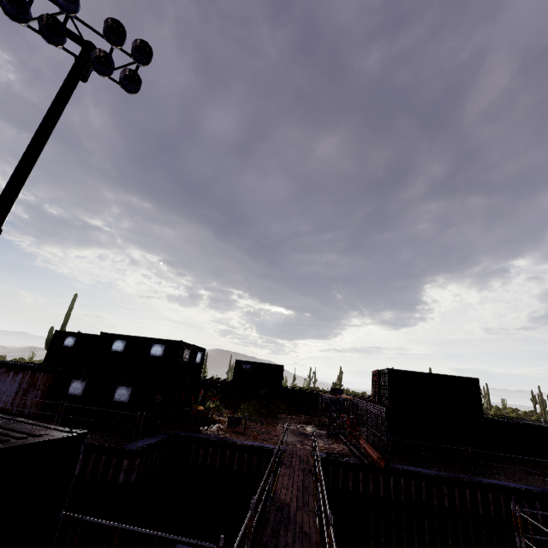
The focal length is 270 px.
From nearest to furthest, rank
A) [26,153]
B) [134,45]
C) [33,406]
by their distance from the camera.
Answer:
[26,153]
[134,45]
[33,406]

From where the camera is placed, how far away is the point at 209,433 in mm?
16594

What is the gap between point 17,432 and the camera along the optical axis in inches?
140

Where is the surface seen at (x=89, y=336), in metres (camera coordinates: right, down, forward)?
(-14.75, 4.96, 21.91)

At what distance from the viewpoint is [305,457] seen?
13.9 meters

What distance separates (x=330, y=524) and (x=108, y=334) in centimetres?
1906

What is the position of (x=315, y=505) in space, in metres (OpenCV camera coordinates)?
(1.34, 7.48, 8.85)

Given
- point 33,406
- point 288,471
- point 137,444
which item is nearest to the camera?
point 288,471

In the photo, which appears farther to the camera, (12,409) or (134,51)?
(12,409)

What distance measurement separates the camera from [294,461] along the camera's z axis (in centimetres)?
1286

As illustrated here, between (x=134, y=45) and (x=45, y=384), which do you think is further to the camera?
(x=45, y=384)

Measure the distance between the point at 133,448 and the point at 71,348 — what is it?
45.4 feet

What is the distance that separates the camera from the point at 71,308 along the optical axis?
30.3 meters

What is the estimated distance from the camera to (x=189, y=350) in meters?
19.9

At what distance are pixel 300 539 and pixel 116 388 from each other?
12.8m

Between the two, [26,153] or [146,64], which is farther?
[146,64]

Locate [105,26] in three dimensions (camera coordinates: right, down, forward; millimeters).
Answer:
(-4188, -6149, 6820)

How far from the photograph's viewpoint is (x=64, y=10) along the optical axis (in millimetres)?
6422

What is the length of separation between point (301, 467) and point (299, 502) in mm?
3805

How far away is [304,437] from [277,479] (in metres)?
8.75

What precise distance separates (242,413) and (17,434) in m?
25.8

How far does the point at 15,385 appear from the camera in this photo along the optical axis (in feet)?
52.5

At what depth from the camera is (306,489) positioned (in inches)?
385
